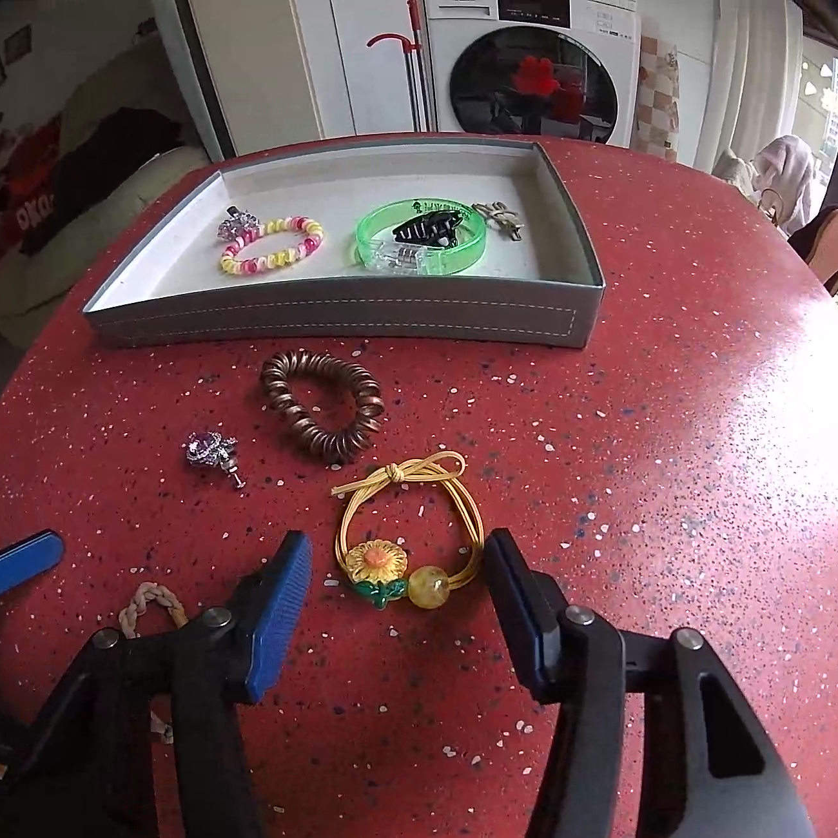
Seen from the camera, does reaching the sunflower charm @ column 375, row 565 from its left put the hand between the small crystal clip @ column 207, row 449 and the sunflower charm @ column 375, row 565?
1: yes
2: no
1
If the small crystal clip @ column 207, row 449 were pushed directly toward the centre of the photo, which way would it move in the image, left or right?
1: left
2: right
2
